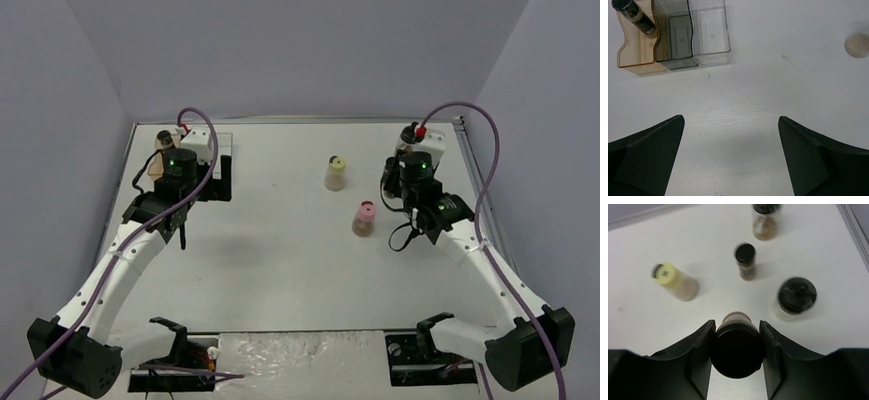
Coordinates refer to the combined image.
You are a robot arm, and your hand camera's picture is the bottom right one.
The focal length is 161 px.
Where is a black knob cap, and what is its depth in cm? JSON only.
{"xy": [794, 298], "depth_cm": 26.3}
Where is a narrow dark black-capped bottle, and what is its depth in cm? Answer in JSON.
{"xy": [745, 261], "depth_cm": 30.1}
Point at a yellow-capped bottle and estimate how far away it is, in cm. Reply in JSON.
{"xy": [675, 281], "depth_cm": 31.1}
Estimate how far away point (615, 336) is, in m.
0.405
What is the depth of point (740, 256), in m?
0.304
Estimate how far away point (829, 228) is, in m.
0.409
